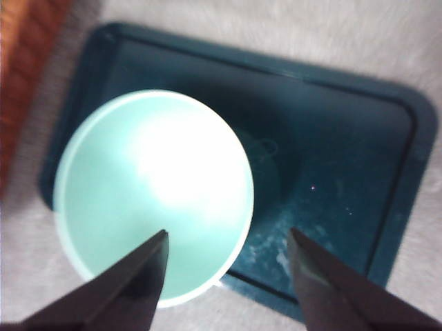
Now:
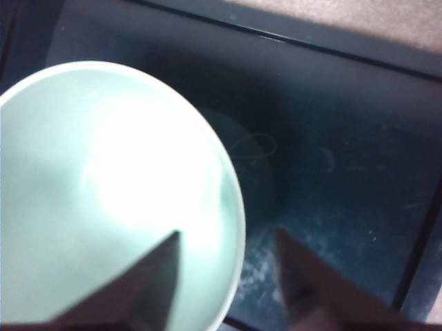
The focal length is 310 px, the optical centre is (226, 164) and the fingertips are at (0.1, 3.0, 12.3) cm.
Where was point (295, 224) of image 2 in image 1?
[292, 204]
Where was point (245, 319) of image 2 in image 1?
[256, 277]
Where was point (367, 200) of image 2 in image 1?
[344, 185]
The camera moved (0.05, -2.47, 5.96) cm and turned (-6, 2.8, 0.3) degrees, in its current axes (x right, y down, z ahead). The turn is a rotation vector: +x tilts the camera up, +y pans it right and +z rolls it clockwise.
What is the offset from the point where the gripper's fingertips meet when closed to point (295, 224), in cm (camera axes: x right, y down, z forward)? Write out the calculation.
Match in image 1: (292, 204)
Lens distortion: small
With the camera's turn undone = (292, 204) rotated by (6, -2.8, -0.3) degrees = (276, 171)
Shift in y = 171 - 224 = -53 px
Pixels from centre = 171 - 164 = 7 px
Depth = (focal length * move down - pixels from centre * move ahead) / shift = (310 * (-2.47) - 7 * 5.96) / (-53) = (-765.7 - 41.72) / (-53) = -807.42 / (-53) = 15.2 cm
Right of the camera = (x - centre x) * depth / focal length = (295 - 226) * 15.2 / 310 = 3.4 cm
Down from the camera = (y - centre y) * depth / focal length = (224 - 164) * 15.2 / 310 = 2.9 cm
Offset = (right, down, depth) - fingertips = (3.4, 2.9, 15.2) - (0.1, 3.0, 12.3) = (3.3, -0.1, 2.9) cm
Between the fingers? no
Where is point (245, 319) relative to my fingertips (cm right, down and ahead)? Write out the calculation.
Match in image 1: (256, 277)
Lens distortion: small
With the camera's turn undone = (256, 277) rotated by (6, -2.8, -0.3) degrees = (241, 241)
Shift in y = 241 - 319 = -78 px
Pixels from centre = 241 - 164 = 77 px
Depth = (focal length * move down - pixels from centre * move ahead) / shift = (310 * (-2.47) - 77 * 5.96) / (-78) = (-765.7 - 458.92) / (-78) = -1224.62 / (-78) = 15.7 cm
Right of the camera = (x - centre x) * depth / focal length = (245 - 226) * 15.7 / 310 = 1.0 cm
Down from the camera = (y - centre y) * depth / focal length = (319 - 164) * 15.7 / 310 = 7.8 cm
Offset = (right, down, depth) - fingertips = (1.0, 7.8, 15.7) - (0.1, 3.0, 12.3) = (0.9, 4.8, 3.4) cm
Between the fingers? no
